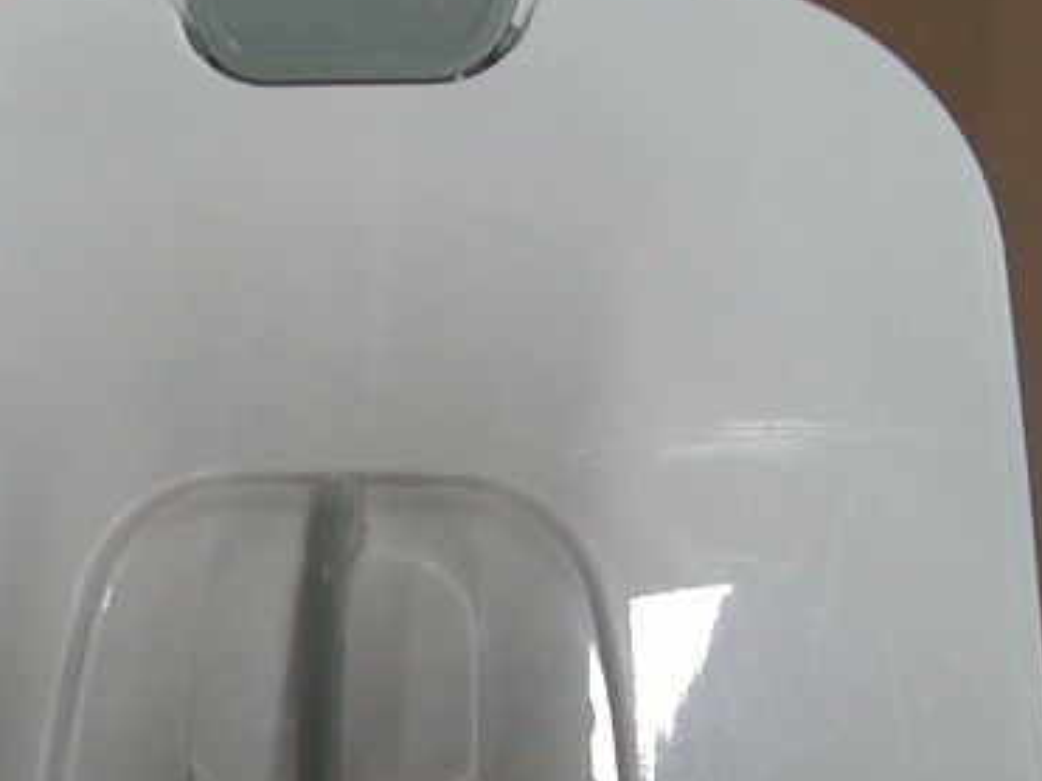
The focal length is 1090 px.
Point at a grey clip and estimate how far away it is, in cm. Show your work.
Pixel: (335, 4)
Edge pixels: (190, 11), (516, 3)
Size in pixels = sqrt((516 - 190)^2 + (11 - 3)^2) = 326 px
Physical size ≈ 5.8 cm
Distance = focal length * physical size / size in pixels = 1090 * 5.8 / 326 = 19.4 cm
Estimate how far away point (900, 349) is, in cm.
18.2
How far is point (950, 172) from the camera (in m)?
0.182
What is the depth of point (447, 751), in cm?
19.0
